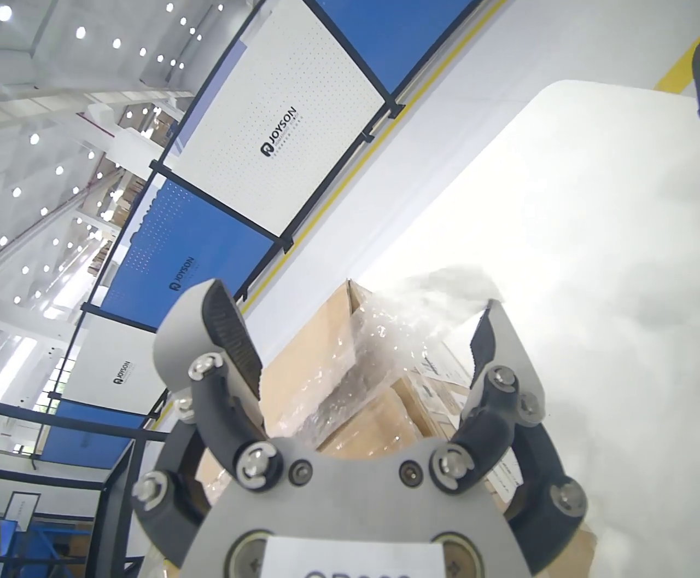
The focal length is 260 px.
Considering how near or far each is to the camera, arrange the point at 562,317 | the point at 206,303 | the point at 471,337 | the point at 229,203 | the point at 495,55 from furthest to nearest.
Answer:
the point at 229,203 > the point at 495,55 > the point at 471,337 > the point at 562,317 > the point at 206,303

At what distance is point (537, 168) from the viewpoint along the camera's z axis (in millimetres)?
332

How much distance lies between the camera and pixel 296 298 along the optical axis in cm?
198.2

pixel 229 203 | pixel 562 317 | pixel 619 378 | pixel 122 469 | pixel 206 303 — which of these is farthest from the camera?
pixel 229 203

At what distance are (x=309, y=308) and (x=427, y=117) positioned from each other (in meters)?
1.56

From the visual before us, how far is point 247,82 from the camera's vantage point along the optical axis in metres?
1.78

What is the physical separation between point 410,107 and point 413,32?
53.6 cm

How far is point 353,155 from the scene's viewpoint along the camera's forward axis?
2.30m

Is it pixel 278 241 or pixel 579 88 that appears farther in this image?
pixel 278 241

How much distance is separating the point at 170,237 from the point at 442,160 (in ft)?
7.19

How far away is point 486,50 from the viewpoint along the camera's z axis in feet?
5.32

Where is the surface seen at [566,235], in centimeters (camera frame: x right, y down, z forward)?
(23.0, -5.9, 27.5)

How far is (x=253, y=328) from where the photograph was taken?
228.1 centimetres

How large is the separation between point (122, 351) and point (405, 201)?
3.08m

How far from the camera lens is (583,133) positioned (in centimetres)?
30.5

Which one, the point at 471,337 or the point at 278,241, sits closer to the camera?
the point at 471,337

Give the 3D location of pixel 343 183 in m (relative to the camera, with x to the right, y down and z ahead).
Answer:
(-0.096, -0.918, 2.269)

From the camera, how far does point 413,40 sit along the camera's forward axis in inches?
74.73

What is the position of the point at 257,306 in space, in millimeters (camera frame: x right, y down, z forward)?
(-903, 161, 2426)

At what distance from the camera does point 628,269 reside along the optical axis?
0.734ft

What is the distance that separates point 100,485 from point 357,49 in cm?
275.4

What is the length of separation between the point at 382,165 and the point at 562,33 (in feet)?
4.04

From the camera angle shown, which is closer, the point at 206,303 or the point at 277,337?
the point at 206,303
